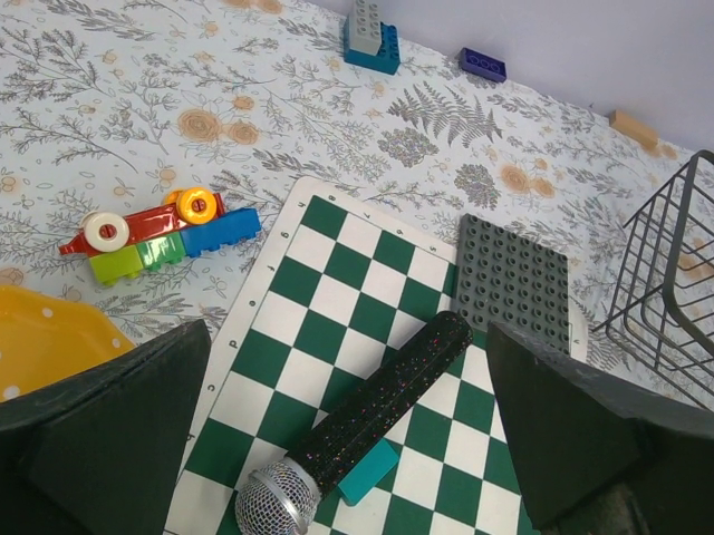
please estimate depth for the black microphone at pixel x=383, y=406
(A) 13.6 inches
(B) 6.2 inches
(A) 13.6 inches
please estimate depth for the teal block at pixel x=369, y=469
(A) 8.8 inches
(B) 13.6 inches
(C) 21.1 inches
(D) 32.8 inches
(B) 13.6 inches
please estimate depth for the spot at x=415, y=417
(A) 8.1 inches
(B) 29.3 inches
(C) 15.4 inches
(C) 15.4 inches
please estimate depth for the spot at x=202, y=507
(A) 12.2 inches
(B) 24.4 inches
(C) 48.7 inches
(A) 12.2 inches
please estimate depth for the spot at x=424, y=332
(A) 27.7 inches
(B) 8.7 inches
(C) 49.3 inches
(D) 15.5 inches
(D) 15.5 inches
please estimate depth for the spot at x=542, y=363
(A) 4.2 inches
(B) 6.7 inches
(A) 4.2 inches
